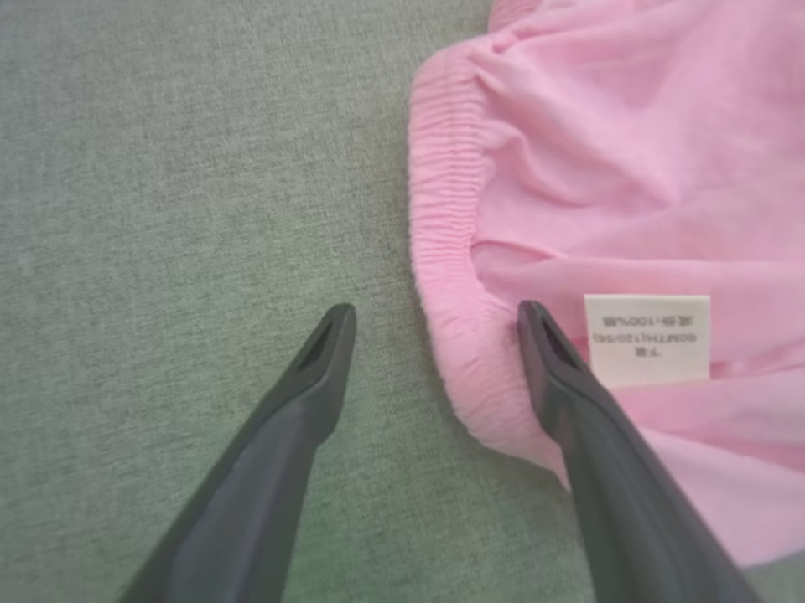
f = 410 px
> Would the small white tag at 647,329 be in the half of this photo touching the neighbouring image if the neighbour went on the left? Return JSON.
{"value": "no"}
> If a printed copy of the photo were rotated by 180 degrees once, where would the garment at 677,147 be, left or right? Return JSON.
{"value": "left"}
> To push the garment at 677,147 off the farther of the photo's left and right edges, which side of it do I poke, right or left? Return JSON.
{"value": "right"}
